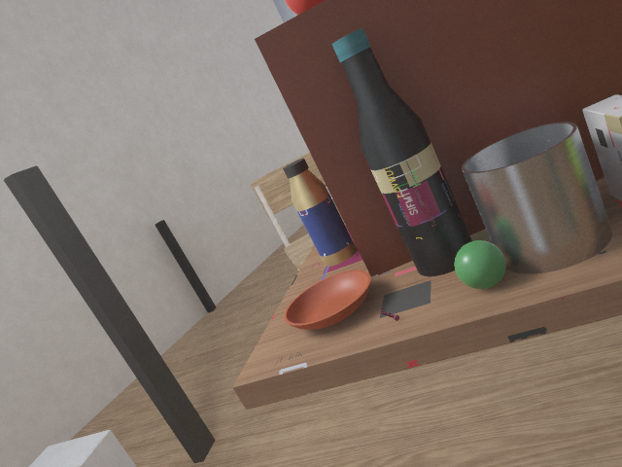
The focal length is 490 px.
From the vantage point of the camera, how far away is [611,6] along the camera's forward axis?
44.2 centimetres

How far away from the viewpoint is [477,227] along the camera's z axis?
1.668ft

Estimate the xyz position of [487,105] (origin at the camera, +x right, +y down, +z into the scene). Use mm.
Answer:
(171, -124, 472)

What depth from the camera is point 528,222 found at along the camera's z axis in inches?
14.57

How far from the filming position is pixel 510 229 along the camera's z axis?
38.2cm

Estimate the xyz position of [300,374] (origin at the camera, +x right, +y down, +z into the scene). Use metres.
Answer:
(-0.009, 0.124, 0.431)

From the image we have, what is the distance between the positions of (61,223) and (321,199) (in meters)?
1.52

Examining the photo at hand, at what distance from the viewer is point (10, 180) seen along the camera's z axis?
1.70 m

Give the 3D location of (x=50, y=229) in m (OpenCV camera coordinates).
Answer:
(-0.932, -0.016, 1.744)

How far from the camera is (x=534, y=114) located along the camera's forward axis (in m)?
0.47

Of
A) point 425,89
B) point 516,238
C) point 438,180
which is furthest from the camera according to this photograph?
point 425,89

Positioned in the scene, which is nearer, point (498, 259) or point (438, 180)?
point (498, 259)

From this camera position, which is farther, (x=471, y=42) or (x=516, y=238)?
(x=471, y=42)

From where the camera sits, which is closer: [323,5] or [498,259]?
[498,259]

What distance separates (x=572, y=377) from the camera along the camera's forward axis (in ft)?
4.96

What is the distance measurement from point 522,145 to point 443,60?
11.0cm

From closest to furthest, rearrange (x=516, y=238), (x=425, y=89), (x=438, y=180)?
1. (x=516, y=238)
2. (x=438, y=180)
3. (x=425, y=89)

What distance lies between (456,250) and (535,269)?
8.1 cm

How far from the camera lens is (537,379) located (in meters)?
1.57

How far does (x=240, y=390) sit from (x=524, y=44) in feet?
1.37

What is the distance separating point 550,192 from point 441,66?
174 mm

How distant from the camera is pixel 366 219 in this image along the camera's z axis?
0.51 metres

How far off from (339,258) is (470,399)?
1240 millimetres
